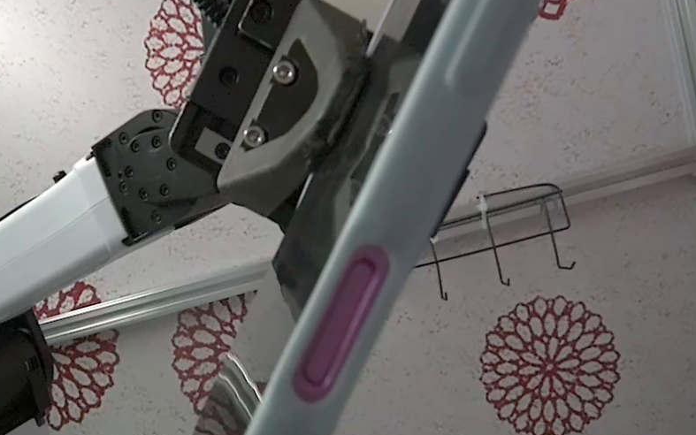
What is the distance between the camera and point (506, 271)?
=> The depth at point (506, 271) is 78.8 centimetres.
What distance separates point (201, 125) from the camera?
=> The image puts point (201, 125) at a depth of 21.6 centimetres.
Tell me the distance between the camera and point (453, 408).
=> Looking through the camera, point (453, 408) is about 78.9 centimetres away.
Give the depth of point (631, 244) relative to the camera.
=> The distance between the lens and point (631, 244) is 80.4 centimetres.
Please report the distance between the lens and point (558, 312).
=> The camera is separated from point (558, 312) by 79.8 centimetres.
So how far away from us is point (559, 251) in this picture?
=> Measured from the camera, point (559, 251) is 79.4 centimetres away.
